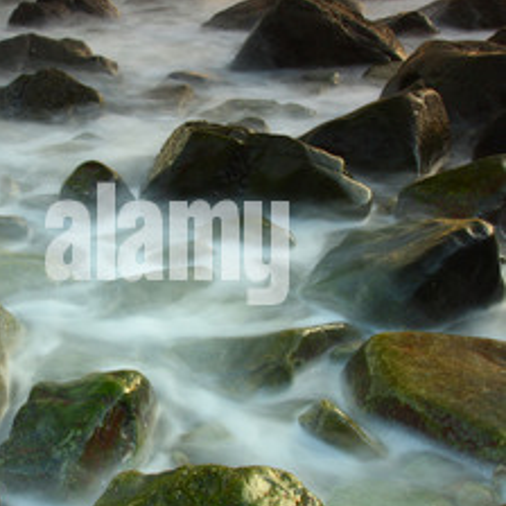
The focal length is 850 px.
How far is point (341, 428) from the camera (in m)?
3.43
